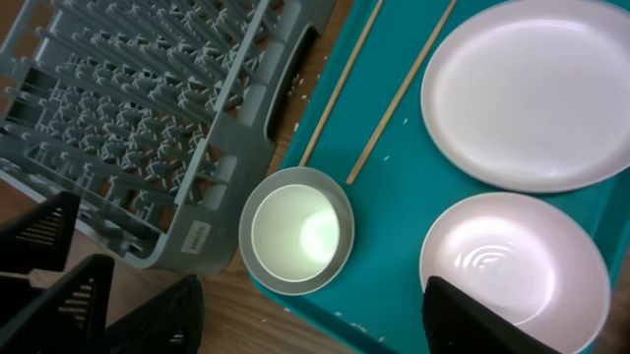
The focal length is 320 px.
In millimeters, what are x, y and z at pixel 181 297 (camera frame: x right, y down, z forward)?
(-33, 31, 80)

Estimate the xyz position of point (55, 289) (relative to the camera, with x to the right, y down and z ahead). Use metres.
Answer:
(-0.152, 0.068, 0.188)

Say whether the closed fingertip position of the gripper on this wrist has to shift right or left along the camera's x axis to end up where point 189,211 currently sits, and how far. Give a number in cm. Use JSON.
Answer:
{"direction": "left", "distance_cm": 11.7}

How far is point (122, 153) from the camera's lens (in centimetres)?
46.9

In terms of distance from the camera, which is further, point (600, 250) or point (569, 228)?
point (600, 250)

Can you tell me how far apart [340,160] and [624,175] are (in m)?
0.24

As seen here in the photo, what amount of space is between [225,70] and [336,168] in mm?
211

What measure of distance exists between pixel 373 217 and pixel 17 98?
0.62m

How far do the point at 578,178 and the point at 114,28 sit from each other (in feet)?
2.17

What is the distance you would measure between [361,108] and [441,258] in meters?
0.18

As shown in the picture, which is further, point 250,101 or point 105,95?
point 105,95

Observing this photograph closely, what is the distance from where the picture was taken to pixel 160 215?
42.7 cm

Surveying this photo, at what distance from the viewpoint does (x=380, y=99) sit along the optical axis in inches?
13.77

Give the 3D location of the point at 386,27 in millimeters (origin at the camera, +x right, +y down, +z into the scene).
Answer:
(86, -172, 368)

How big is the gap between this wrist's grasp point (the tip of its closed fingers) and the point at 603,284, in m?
0.22

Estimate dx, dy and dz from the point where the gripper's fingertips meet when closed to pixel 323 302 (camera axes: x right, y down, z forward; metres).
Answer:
(0.012, 0.093, 0.226)

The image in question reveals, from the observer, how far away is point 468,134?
0.30m

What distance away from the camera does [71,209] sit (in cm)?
27.0

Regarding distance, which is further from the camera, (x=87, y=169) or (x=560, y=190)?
(x=87, y=169)

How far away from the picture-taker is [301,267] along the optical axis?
0.32 m

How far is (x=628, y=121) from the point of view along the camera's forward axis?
9.87 inches

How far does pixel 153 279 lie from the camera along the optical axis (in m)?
0.41

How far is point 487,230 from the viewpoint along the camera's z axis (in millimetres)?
258

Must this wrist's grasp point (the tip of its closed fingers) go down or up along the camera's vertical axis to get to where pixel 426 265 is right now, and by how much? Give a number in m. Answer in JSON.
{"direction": "down", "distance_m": 0.038}

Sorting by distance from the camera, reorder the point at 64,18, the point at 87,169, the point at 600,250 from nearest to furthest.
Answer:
the point at 600,250
the point at 87,169
the point at 64,18

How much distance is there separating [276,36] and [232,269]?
26.8cm

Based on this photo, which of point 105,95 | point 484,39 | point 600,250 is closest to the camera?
point 600,250
